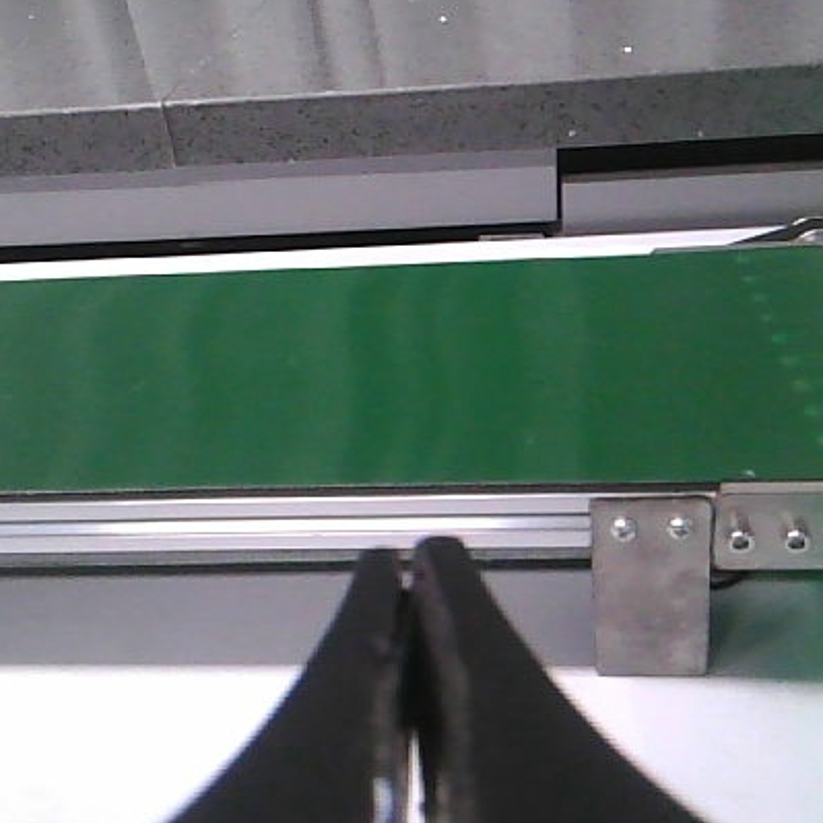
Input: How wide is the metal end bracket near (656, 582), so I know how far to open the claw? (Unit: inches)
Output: My estimate is 1.3in.
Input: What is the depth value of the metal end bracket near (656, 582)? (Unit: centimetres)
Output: I'd estimate 29.6cm.
